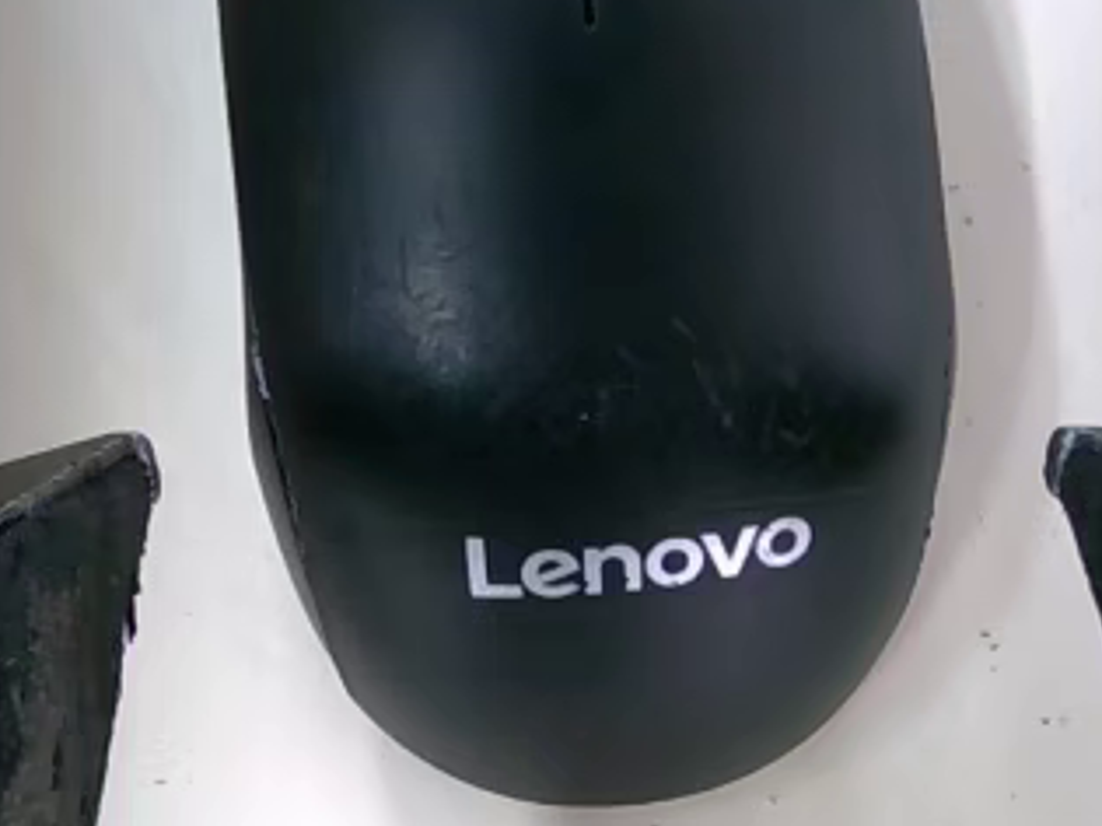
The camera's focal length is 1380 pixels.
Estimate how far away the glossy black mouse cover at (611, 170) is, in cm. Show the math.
True size ≈ 5.7 cm
Edges: (239, 199), (936, 146)
Size in pixels = √((936 - 239)² + (199 - 146)²) = 699 px
Depth = focal length · true size / size in pixels = 1380 · 5.7 / 699 = 11.3 cm
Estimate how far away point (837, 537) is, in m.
0.102
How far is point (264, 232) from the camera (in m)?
0.111
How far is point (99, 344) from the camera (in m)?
0.124
